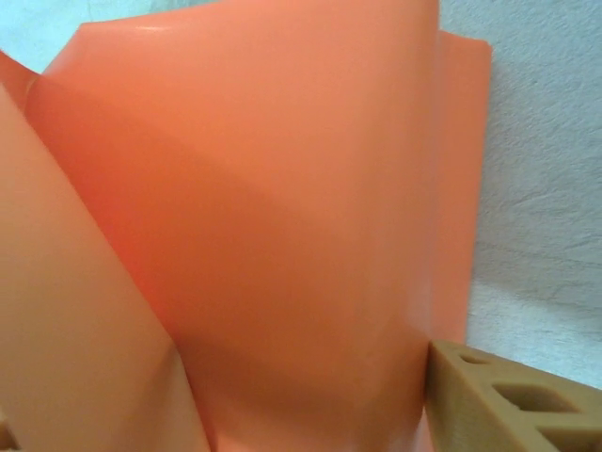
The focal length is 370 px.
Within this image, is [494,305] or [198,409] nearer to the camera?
[198,409]

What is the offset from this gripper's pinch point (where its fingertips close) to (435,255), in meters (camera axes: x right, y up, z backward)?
(0.037, 0.025, -0.008)

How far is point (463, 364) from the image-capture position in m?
0.077

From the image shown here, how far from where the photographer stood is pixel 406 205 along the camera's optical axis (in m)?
0.076

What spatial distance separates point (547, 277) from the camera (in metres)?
0.103

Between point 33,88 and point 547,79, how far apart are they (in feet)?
0.459

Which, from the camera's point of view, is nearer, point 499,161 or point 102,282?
point 102,282

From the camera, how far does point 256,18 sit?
7.7cm

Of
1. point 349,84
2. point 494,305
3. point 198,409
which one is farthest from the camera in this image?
point 494,305

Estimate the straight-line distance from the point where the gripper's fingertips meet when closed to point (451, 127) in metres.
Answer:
0.071

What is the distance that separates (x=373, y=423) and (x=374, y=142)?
0.059m

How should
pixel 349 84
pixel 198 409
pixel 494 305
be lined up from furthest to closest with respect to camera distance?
pixel 494 305
pixel 198 409
pixel 349 84

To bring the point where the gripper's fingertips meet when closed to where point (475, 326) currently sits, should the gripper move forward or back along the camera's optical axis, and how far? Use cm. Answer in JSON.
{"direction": "forward", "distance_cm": 2.3}

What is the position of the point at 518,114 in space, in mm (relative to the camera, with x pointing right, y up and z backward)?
(61, 30, -103)

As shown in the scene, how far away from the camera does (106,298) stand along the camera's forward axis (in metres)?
0.073

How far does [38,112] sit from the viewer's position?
3.93 inches

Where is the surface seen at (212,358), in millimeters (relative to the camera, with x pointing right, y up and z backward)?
(-20, -31, -86)

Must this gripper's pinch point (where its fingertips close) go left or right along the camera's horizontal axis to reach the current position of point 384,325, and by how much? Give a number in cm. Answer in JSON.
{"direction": "right", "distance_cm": 1.7}

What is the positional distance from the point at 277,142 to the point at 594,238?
3.42 inches

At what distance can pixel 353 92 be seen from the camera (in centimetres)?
7.1

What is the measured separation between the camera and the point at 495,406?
0.204ft

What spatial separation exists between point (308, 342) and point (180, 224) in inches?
1.54

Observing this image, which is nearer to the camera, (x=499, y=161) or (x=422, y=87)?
(x=422, y=87)

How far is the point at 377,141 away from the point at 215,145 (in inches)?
1.35

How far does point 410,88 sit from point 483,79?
0.044 m

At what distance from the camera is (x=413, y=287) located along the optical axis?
0.081 metres

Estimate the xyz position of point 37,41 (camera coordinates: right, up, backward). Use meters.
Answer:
(-0.197, 0.137, -0.277)
